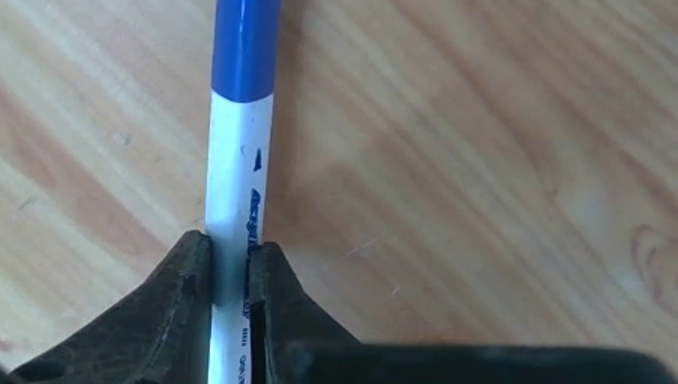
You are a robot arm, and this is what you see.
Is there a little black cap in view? no
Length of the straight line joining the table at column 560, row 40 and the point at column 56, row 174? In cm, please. 11.9 centimetres
